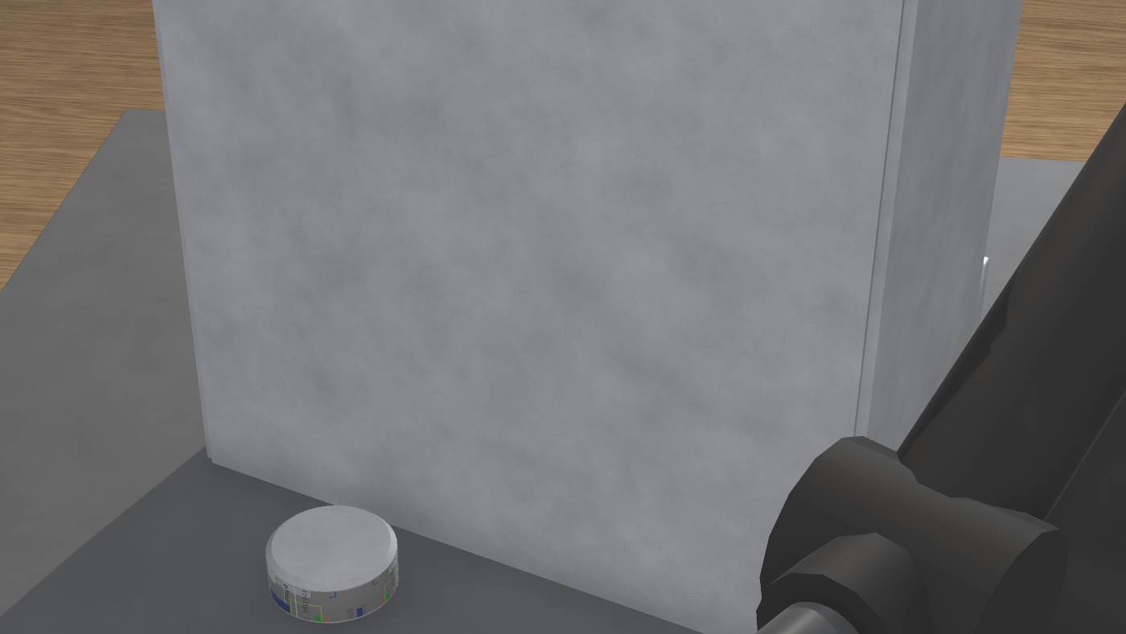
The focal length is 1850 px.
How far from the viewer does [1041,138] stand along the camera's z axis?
342.5 centimetres

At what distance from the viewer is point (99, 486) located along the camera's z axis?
130.1 centimetres

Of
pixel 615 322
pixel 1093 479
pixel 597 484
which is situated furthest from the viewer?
pixel 597 484

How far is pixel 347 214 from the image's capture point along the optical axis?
1.145 meters

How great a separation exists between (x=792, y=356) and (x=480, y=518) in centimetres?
28.2

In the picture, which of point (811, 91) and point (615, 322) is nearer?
point (811, 91)

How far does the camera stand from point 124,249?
5.166ft

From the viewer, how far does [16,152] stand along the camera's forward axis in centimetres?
335.2

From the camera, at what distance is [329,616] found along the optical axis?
1.174 meters

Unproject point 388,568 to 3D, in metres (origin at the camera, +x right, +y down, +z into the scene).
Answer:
(-0.112, 0.161, 1.183)

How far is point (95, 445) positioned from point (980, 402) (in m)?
0.755

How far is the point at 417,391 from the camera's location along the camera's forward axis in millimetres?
1192

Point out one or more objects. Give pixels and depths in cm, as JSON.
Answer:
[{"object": "can", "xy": [332, 564], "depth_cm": 117.8}]

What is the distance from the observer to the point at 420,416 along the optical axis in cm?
120.2

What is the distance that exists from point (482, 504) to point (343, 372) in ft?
0.412

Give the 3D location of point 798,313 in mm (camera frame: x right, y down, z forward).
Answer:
(130, -2, 1023)

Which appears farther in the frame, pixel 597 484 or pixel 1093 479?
pixel 597 484

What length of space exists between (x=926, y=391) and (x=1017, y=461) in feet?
1.255
